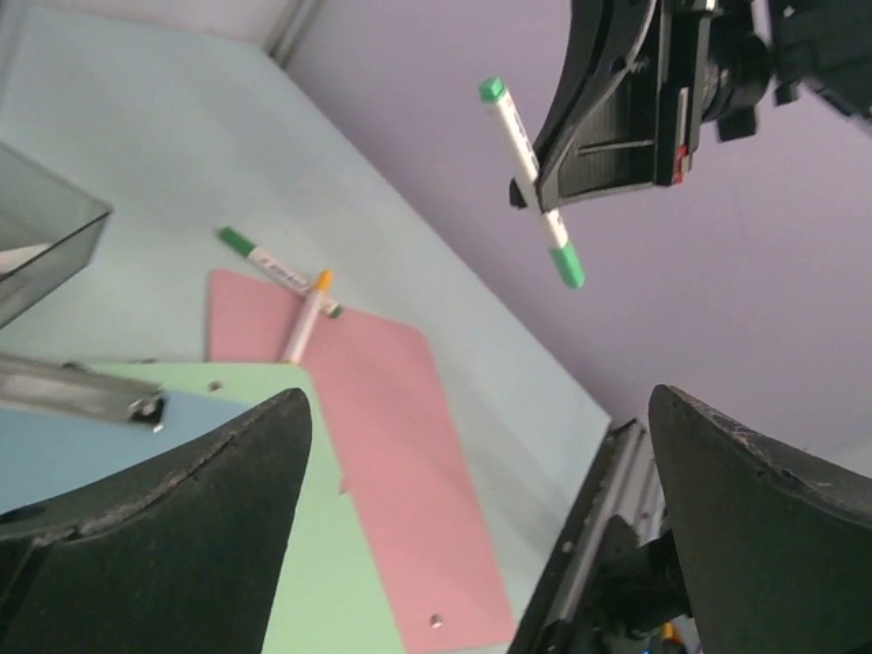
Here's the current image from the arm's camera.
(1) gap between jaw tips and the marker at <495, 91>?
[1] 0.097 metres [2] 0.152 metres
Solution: 2
